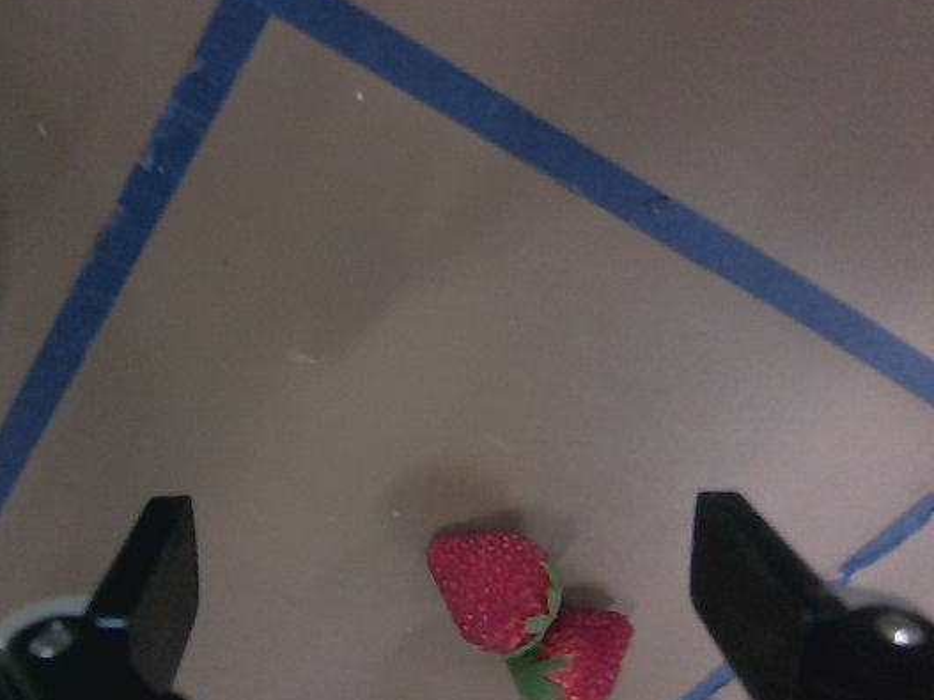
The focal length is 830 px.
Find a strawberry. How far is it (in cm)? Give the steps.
Pixel: (498, 582)
Edge pixels: (475, 534), (529, 647)
Size in the image = √((529 - 475)² + (647 - 534)²) = 125 px
Physical size ≈ 3.2 cm
Distance from the camera = focal length × physical size / size in the image = 830 × 3.2 / 125 = 21.2 cm
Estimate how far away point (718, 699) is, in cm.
28.5
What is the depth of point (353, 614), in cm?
24.9
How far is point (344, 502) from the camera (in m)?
0.227
